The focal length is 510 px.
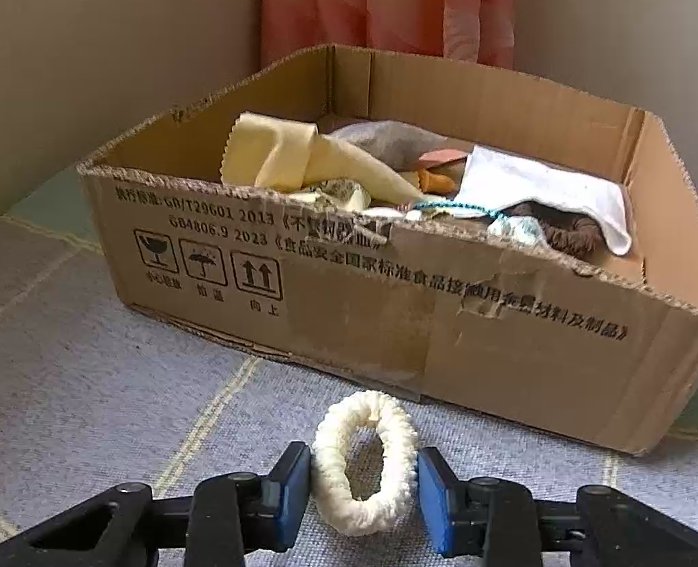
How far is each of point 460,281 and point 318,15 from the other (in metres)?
0.567

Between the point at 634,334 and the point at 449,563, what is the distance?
9.4 centimetres

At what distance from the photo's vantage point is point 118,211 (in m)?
0.191

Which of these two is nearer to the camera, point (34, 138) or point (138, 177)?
point (138, 177)

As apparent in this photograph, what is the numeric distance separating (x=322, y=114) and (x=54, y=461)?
0.311 meters

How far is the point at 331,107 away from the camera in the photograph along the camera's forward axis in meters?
0.390

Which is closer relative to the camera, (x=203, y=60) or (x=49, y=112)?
(x=49, y=112)

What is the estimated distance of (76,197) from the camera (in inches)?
12.74

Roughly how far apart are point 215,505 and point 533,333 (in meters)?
0.112

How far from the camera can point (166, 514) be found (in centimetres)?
8.4

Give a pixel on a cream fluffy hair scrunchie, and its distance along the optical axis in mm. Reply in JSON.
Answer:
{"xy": [365, 464], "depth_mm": 161}

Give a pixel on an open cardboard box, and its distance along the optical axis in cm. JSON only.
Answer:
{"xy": [518, 341], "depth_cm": 15.7}

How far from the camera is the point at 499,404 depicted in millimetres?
178

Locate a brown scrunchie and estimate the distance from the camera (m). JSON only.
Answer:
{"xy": [570, 232], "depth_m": 0.233}

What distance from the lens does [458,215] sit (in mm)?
264

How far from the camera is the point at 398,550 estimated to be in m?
0.148

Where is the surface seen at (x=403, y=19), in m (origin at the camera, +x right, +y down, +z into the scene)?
(0.065, -0.336, 0.579)

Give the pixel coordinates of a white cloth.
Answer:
(553, 191)

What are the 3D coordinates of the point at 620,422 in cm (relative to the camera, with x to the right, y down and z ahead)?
(9.8, 4.8, 16.0)

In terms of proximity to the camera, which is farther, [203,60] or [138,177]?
[203,60]

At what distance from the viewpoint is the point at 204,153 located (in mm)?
265

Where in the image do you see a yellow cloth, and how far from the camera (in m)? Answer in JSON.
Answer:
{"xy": [300, 154], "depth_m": 0.236}
